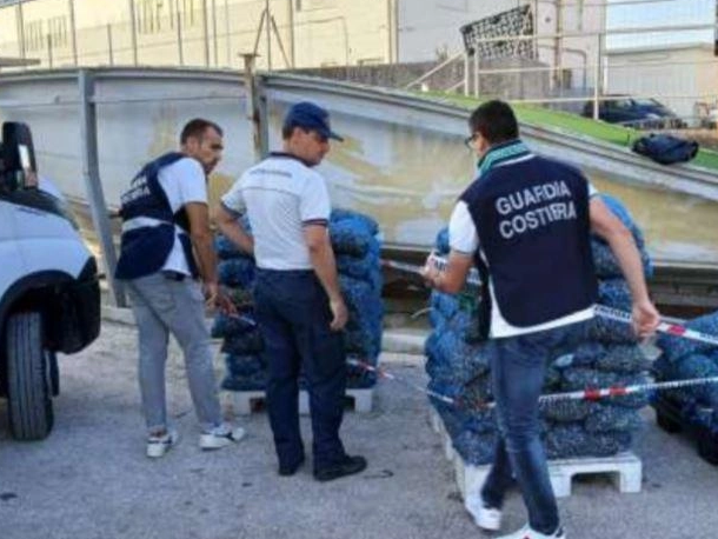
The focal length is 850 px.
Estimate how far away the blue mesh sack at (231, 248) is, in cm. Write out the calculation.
Opposite edges: (215, 237), (252, 260)
True size ≈ 26.7 cm
Size in pixels = √((252 − 215)² + (260 − 237)²) = 44 px
Depth = focal length × true size ÷ size in pixels = 850 × 26.7 ÷ 44 = 515.8 cm
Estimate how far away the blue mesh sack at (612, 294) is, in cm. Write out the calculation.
Opposite edges: (598, 298), (631, 298)
True size ≈ 15.1 cm
Size in pixels = 631 − 598 = 33 px
Depth = focal length × true size ÷ size in pixels = 850 × 15.1 ÷ 33 = 388.9 cm
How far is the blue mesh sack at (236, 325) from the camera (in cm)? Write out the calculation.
Opposite edges: (210, 331), (256, 324)
True size ≈ 27.4 cm
Size in pixels = √((256 − 210)² + (331 − 324)²) = 47 px
Depth = focal length × true size ÷ size in pixels = 850 × 27.4 ÷ 47 = 495.5 cm
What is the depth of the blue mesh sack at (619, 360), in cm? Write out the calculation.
Opposite edges: (596, 358), (650, 360)
True size ≈ 24.9 cm
Size in pixels = √((650 − 596)² + (360 − 358)²) = 54 px
Depth = focal length × true size ÷ size in pixels = 850 × 24.9 ÷ 54 = 391.9 cm
